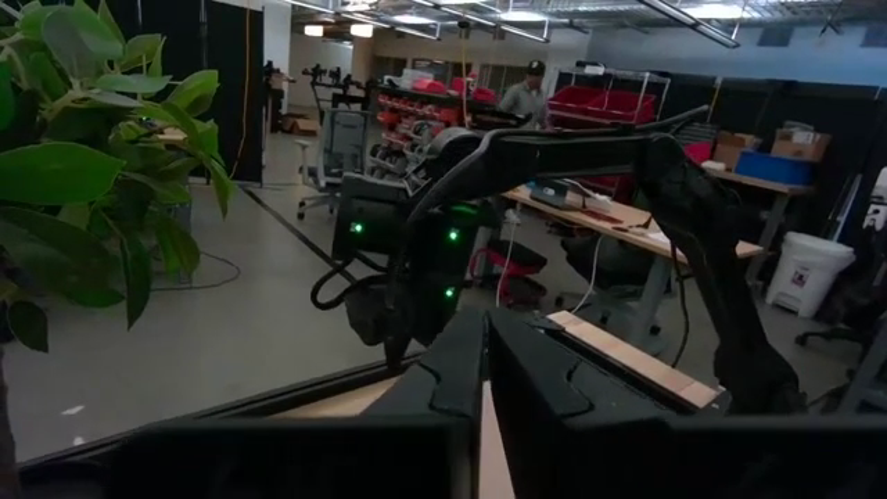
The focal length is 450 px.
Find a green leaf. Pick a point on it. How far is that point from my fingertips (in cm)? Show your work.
Where the fingertips would meet: at (488, 331), depth: about 11.0 cm
Green leaf: at (53, 172), depth: about 17.0 cm
Ahead = object depth - fingertip depth = 17.0 - 11.0 = 6.0 cm
Right of the fingertips: about -16.1 cm
Down from the fingertips: about -5.0 cm
Total distance = sqrt(ahead^2 + right^2 + down^2) = sqrt(6.0^2 + (-16.1)^2 + (-5.0)^2) = 17.9 cm
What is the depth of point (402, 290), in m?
0.415
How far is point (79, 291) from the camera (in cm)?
20.2
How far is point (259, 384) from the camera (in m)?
1.878
